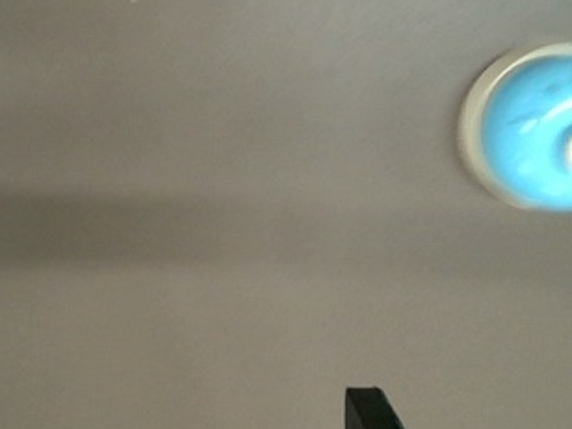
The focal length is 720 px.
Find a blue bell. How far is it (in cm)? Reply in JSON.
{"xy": [558, 127], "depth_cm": 25.1}
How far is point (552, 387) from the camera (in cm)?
31.1
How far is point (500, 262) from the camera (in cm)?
30.0
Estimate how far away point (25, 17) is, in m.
0.281
